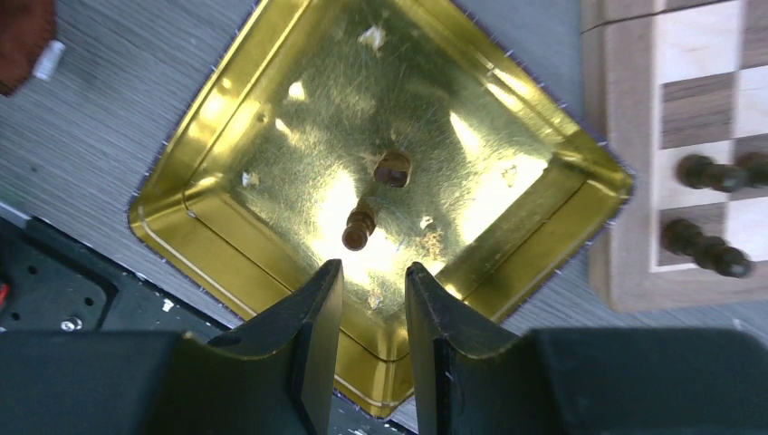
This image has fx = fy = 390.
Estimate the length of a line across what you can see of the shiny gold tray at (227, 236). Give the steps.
Real span ≈ 16.8 cm
Edge pixels: (220, 63), (528, 297)
Span in pixels = sqrt((528 - 220)^2 + (297 - 63)^2) = 387 px
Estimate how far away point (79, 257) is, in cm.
25.1
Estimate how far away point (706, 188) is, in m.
0.17
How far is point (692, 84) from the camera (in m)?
0.17
